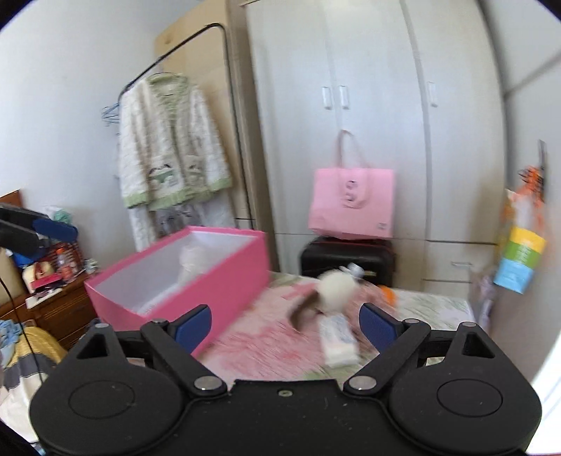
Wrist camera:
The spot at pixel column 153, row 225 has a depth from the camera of 112 centimetres.
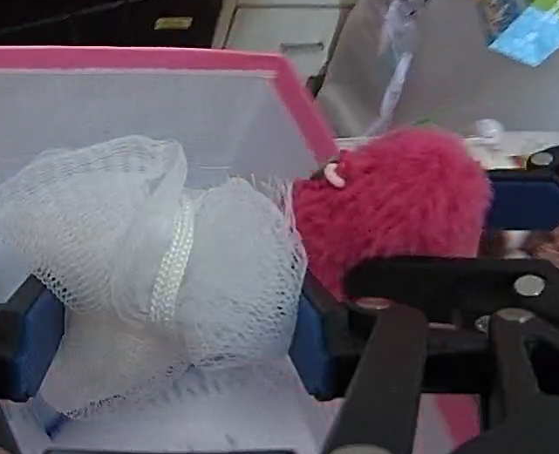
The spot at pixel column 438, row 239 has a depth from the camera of 16 centimetres.
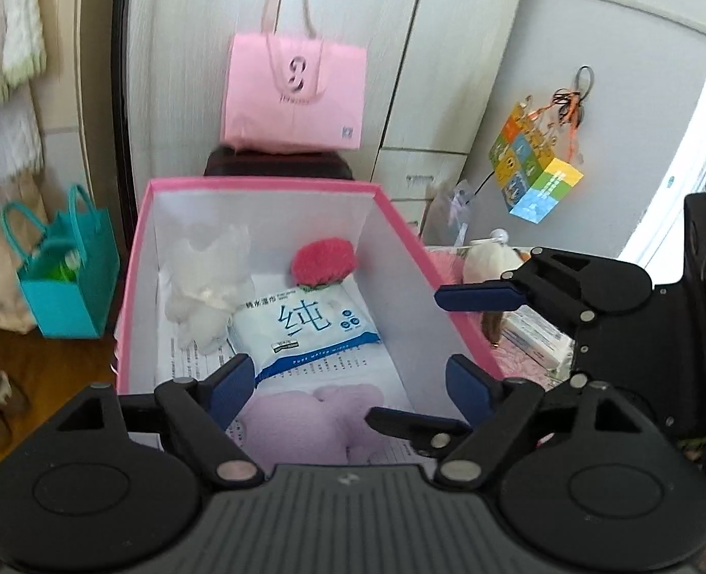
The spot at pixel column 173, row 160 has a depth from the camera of 87 centimetres.
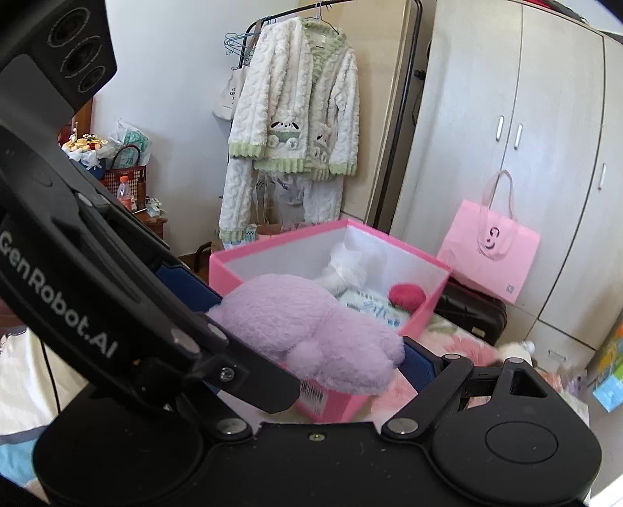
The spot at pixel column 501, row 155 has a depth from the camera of 80 centimetres.
